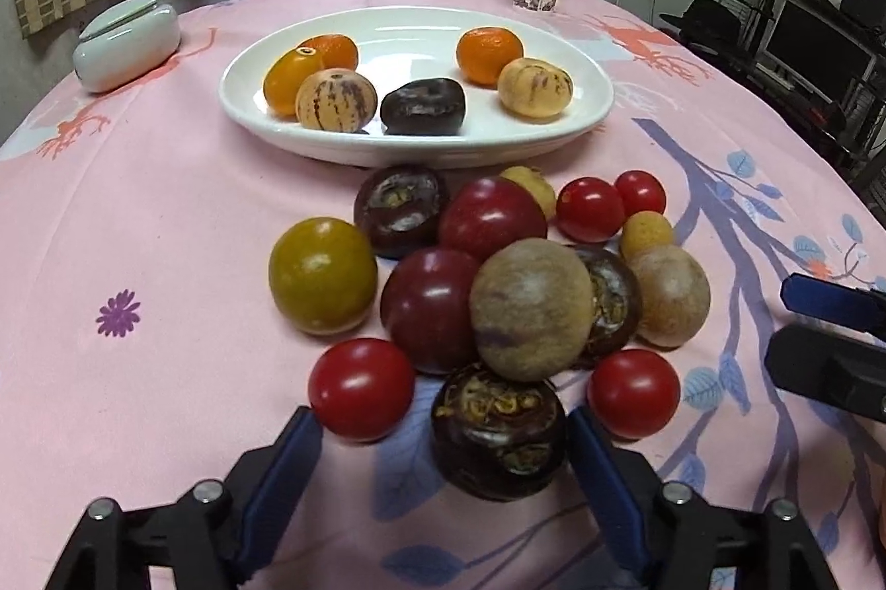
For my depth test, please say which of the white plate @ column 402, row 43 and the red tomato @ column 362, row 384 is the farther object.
The white plate is farther.

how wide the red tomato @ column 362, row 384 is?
I'd say 0.029 m.

